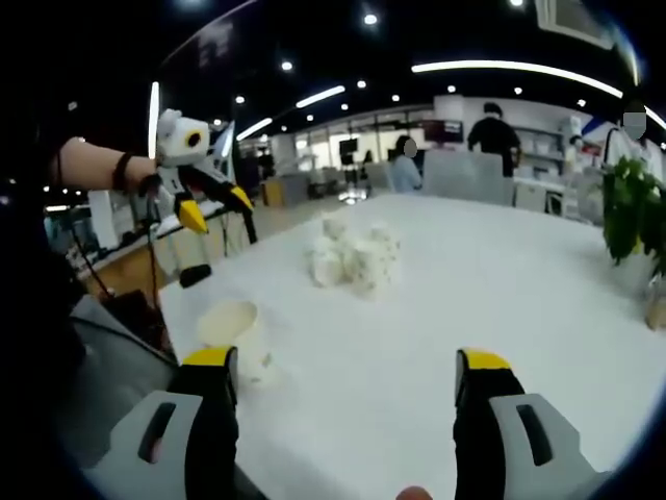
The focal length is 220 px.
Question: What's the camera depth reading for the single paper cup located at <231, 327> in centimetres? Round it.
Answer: 21

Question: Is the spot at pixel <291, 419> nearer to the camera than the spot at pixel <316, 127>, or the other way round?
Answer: spot at pixel <291, 419>

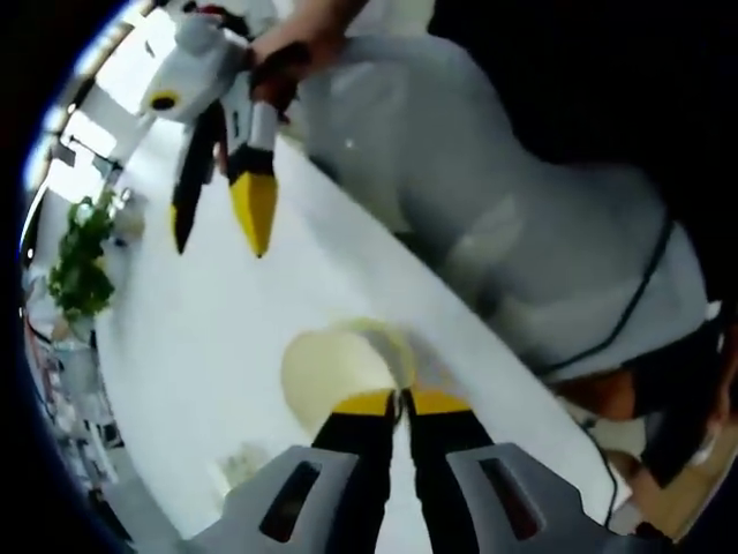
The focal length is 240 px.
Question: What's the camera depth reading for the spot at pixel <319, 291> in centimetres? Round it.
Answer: 25

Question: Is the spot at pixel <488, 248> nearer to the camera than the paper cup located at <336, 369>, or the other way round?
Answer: paper cup located at <336, 369>

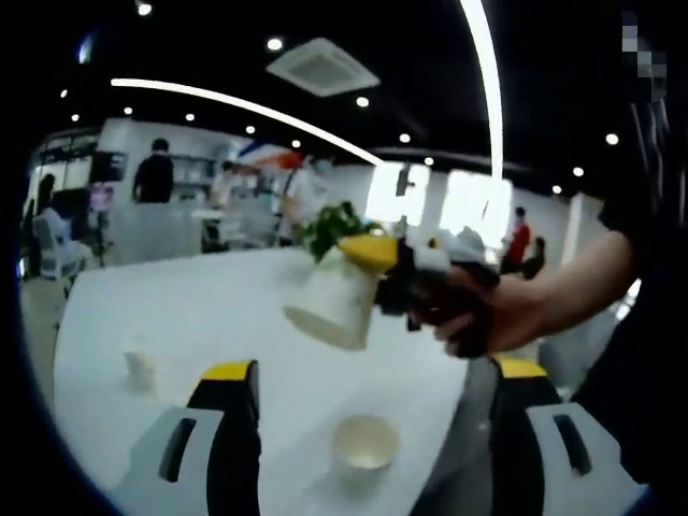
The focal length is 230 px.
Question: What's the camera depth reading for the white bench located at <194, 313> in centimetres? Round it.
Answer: 47

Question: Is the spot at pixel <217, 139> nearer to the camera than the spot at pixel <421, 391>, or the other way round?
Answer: spot at pixel <421, 391>

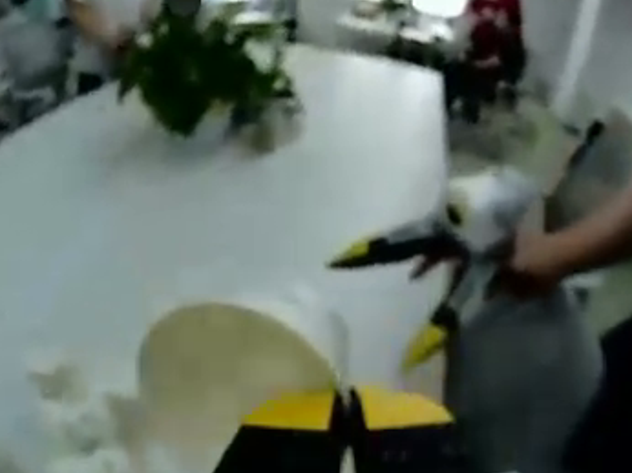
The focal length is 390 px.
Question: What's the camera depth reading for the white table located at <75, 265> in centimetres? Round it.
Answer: 53

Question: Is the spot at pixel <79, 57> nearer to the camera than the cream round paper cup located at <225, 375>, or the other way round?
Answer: cream round paper cup located at <225, 375>

